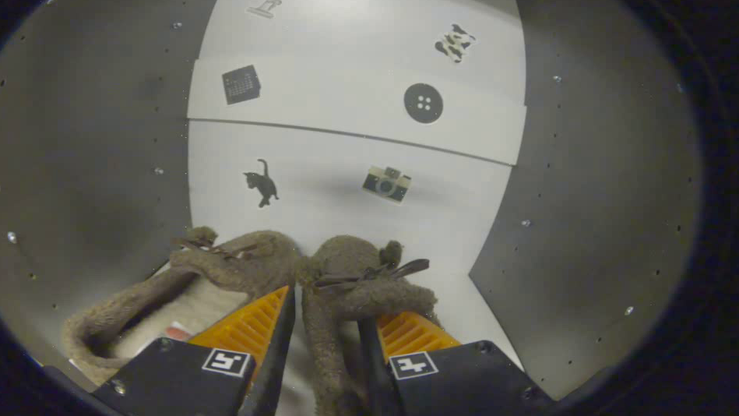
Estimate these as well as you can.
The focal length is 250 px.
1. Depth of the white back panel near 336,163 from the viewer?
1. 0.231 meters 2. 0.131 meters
1.
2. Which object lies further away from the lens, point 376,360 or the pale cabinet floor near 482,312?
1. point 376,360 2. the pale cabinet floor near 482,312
2.
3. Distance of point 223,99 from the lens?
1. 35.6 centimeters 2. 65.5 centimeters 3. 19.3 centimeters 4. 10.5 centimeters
3.
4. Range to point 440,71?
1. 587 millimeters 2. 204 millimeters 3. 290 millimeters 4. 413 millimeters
2.
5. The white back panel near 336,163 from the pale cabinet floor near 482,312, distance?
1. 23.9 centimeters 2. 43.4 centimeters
1.
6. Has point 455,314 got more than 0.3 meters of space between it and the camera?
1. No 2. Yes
1.
